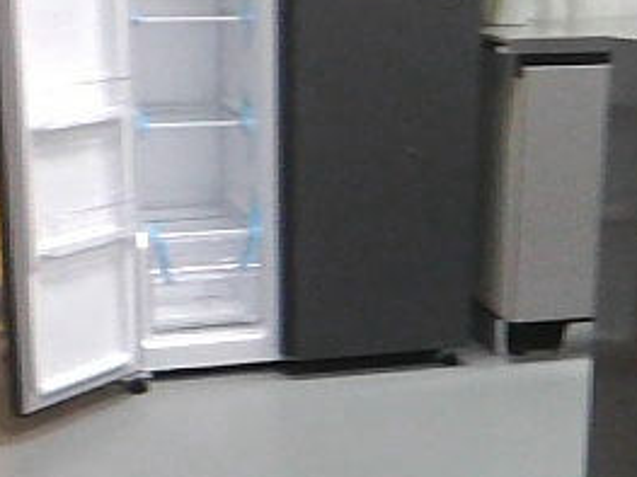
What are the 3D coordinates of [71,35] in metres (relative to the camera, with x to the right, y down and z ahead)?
(-0.506, -0.417, 2.442)

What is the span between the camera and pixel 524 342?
3055 mm

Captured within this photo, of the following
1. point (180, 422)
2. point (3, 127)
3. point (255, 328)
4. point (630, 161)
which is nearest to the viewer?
point (630, 161)

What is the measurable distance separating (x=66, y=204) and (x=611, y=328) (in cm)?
129.1

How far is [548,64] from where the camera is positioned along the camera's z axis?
2893 millimetres

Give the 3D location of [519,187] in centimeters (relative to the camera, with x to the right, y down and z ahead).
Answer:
(48.2, -12.2, 293.6)

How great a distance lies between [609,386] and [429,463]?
0.841m

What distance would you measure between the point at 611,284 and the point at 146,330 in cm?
143.6

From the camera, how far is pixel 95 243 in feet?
8.283

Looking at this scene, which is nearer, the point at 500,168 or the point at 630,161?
the point at 630,161

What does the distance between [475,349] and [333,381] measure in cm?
42.9

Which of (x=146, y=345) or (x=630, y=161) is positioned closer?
(x=630, y=161)

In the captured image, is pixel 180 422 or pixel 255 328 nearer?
pixel 180 422

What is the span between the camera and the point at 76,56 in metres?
2.463

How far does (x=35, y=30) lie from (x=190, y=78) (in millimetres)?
819

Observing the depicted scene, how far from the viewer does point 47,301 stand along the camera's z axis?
8.110 ft

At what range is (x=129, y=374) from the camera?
8.942 feet

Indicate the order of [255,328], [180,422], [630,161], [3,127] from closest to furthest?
1. [630,161]
2. [3,127]
3. [180,422]
4. [255,328]

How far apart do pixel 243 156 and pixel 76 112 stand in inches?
23.63

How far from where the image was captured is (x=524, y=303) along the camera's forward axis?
9.894 feet

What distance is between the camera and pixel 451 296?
2.942 m

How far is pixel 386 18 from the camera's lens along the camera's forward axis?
2729 millimetres

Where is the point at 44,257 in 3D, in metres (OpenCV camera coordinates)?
(-0.561, 0.039, 2.421)
